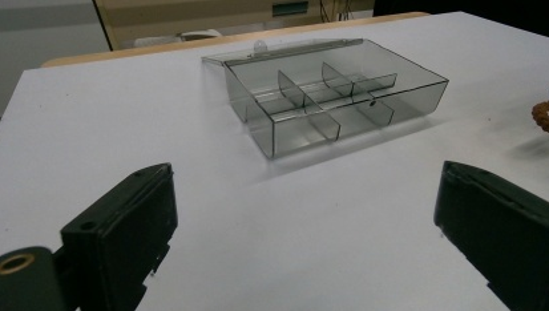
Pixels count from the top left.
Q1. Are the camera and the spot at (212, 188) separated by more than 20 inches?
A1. Nope.

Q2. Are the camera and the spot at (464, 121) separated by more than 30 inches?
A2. Nope.

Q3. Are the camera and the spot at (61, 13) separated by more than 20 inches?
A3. Yep.

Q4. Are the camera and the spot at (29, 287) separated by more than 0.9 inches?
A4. Yep.

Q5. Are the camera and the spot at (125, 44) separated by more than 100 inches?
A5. Nope.

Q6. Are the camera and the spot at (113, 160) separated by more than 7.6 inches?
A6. Yep.

